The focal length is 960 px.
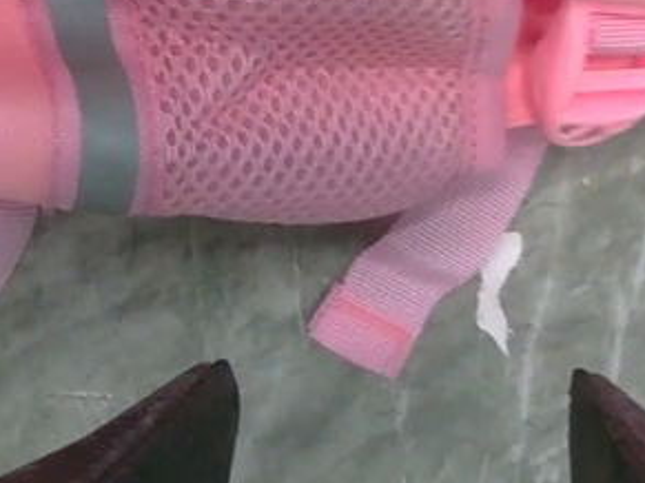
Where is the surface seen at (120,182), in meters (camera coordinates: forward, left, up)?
(0.164, 0.033, 0.010)

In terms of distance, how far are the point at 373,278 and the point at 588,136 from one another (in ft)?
0.206

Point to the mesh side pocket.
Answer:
[278,96]

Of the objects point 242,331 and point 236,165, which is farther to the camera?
point 242,331

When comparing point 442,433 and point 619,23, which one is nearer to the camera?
point 619,23

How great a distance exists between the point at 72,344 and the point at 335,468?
7.3cm

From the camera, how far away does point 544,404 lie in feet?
0.858

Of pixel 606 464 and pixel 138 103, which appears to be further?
pixel 138 103

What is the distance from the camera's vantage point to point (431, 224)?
23.0cm

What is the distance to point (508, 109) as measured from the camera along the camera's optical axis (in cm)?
19.8

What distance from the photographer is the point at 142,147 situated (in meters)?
0.164

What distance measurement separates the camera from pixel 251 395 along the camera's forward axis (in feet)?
0.774

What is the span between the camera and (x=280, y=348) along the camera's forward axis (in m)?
0.236

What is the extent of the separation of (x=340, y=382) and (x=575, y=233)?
76 mm

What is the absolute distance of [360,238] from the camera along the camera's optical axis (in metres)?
0.237

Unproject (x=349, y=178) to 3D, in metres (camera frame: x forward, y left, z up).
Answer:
(0.187, -0.006, 0.012)

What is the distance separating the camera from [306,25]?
168mm

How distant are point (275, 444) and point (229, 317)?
1.37 inches
